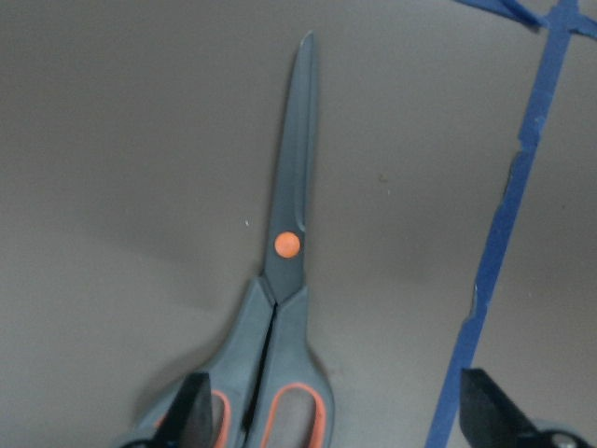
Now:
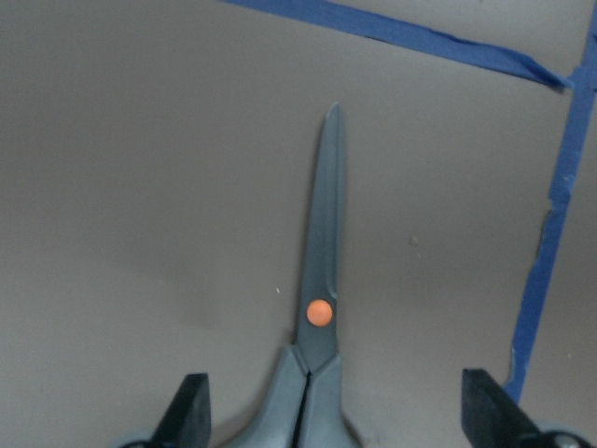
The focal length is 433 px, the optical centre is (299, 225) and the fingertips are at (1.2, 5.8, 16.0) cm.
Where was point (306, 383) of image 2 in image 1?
[272, 313]
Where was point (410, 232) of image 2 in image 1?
[381, 169]
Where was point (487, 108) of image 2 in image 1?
[463, 45]
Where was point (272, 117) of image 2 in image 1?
[245, 44]
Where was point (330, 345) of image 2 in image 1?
[297, 277]
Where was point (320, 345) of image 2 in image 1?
[287, 277]
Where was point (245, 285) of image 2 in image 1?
[214, 216]
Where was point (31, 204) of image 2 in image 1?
out of view
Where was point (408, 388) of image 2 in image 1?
[372, 322]
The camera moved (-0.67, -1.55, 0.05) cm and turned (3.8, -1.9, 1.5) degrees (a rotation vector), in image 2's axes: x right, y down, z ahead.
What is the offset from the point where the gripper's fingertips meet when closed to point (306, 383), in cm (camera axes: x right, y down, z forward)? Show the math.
In image 1: (272, 313)
Lens distortion: small
Corrected for the turn = (272, 313) rotated by (-3.8, 1.9, -1.5) degrees = (289, 344)
Disparity in y = 344 - 383 = -39 px
Pixels from centre = 344 - 225 = 119 px
Depth = (focal length * move down - pixels from centre * move ahead) / disparity = (433 * (-1.55) - 119 * 0.05) / (-39) = (-671.15 - 5.95) / (-39) = -677.1 / (-39) = 17.4 cm
Right of the camera = (x - centre x) * depth / focal length = (306 - 299) * 17.4 / 433 = 0.3 cm
Down from the camera = (y - centre y) * depth / focal length = (383 - 225) * 17.4 / 433 = 6.3 cm
Offset = (right, down, depth) - fingertips = (0.3, 6.3, 17.4) - (1.2, 5.8, 16.0) = (-0.9, 0.5, 1.4) cm
Between the fingers? maybe
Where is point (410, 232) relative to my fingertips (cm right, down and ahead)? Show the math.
In image 1: (381, 169)
Lens distortion: small
Corrected for the turn = (381, 169) rotated by (-3.8, 1.9, -1.5) degrees = (394, 195)
Disparity in y = 195 - 232 = -37 px
Pixels from centre = 195 - 225 = -30 px
Depth = (focal length * move down - pixels from centre * move ahead) / disparity = (433 * (-1.55) - (-30) * 0.05) / (-37) = (-671.15 - (-1.5)) / (-37) = -669.65 / (-37) = 18.1 cm
Right of the camera = (x - centre x) * depth / focal length = (410 - 299) * 18.1 / 433 = 4.6 cm
Down from the camera = (y - centre y) * depth / focal length = (232 - 225) * 18.1 / 433 = 0.3 cm
Offset = (right, down, depth) - fingertips = (4.6, 0.3, 18.1) - (1.2, 5.8, 16.0) = (3.4, -5.5, 2.1) cm
Between the fingers? no
